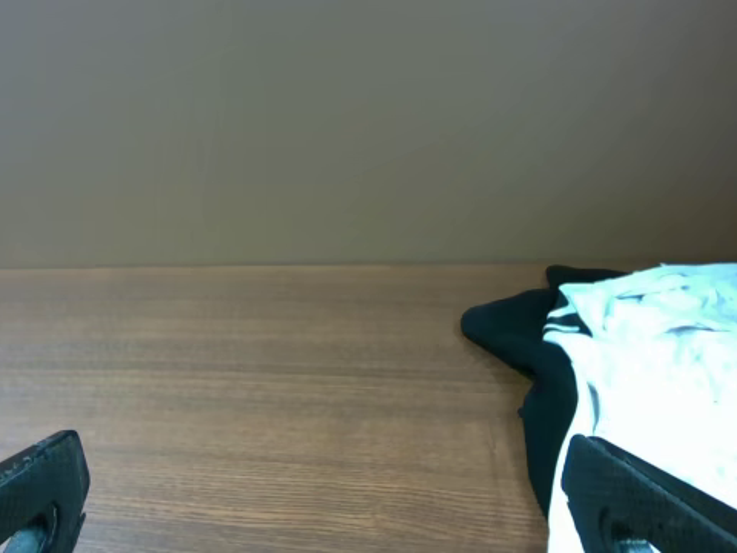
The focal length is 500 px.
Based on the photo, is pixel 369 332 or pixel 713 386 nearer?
pixel 713 386

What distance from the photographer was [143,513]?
303mm

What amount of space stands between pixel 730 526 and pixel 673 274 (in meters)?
0.517

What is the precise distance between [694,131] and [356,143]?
14.01 inches

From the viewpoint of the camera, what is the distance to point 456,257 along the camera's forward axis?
63.0 cm

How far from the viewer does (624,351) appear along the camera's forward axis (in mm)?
408

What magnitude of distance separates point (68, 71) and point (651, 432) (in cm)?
64.4

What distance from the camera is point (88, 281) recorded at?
61.6 cm

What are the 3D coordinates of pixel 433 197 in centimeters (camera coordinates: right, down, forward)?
(7.5, -9.3, 59.2)

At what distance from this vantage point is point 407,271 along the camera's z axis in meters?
0.613

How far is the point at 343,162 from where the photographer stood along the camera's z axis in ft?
1.883

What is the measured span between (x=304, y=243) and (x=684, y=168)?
1.430 ft

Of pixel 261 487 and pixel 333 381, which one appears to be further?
pixel 333 381

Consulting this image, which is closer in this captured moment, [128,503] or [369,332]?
[128,503]

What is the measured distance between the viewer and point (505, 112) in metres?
0.540

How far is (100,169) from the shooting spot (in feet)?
1.920

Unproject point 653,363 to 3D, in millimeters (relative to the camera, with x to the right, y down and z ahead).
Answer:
(216, 66, 392)

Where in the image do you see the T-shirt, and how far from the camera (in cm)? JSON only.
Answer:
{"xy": [687, 377], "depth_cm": 37.2}
